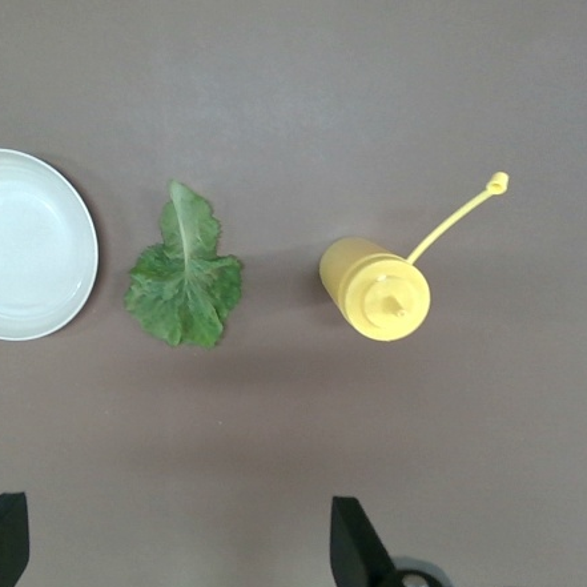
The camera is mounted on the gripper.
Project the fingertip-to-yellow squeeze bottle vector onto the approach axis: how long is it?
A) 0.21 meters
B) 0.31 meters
A
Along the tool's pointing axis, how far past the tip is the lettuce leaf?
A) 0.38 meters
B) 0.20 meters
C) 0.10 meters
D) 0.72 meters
A
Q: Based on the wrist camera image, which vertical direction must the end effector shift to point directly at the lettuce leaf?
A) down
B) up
B
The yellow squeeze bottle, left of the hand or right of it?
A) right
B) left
A
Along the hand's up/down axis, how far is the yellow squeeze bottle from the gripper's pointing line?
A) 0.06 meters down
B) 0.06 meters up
B
